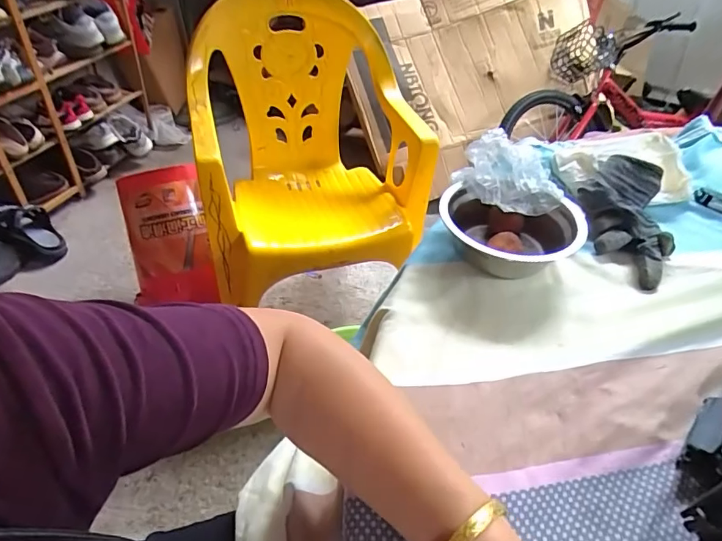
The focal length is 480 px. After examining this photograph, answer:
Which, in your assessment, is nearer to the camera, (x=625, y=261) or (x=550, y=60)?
(x=625, y=261)

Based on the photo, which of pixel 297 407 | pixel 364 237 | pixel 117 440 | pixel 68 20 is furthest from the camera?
pixel 68 20

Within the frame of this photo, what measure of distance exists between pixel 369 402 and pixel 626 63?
246.4cm

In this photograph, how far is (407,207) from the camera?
1.238 m

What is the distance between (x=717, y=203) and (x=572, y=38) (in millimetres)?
1681

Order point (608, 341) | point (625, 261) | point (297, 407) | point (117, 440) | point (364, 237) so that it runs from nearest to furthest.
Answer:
point (117, 440)
point (297, 407)
point (608, 341)
point (625, 261)
point (364, 237)

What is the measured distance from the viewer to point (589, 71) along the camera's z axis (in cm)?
204.0

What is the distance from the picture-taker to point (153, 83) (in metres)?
2.456

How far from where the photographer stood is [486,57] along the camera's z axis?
203.0cm

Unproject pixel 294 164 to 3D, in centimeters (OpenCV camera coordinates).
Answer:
(-20.3, -32.4, 145.7)

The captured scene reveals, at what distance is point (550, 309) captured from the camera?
43.8 cm

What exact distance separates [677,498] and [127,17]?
258.6 cm

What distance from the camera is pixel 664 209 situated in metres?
0.569

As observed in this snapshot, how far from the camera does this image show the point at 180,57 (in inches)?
100.25

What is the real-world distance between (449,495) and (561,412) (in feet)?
0.485

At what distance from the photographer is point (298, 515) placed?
13.92 inches

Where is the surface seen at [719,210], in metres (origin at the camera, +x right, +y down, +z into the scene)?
(0.428, -0.071, 0.568)

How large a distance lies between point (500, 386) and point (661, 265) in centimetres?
23.7

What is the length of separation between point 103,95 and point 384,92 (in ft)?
4.714

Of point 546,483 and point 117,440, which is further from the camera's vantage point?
point 546,483

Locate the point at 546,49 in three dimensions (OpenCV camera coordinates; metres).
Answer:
(0.803, -0.959, 2.061)

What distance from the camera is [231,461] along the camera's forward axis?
1.140 metres

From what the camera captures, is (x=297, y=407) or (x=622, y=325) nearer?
(x=297, y=407)
